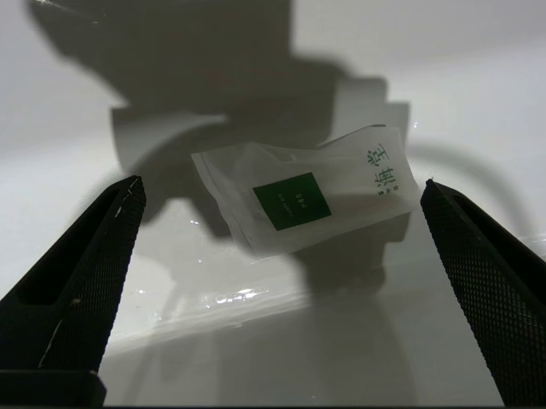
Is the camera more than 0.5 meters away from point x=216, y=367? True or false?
False.
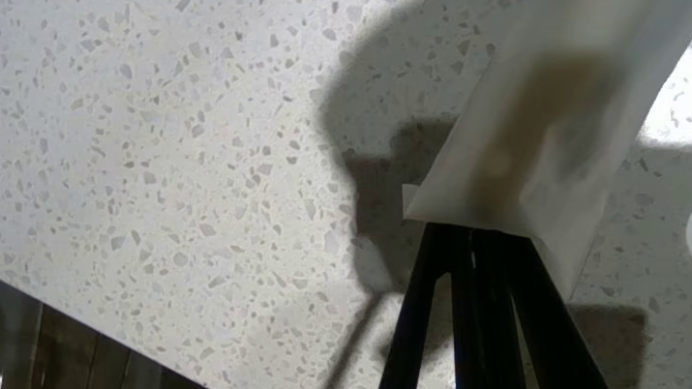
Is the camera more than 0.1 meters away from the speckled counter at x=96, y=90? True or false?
True.
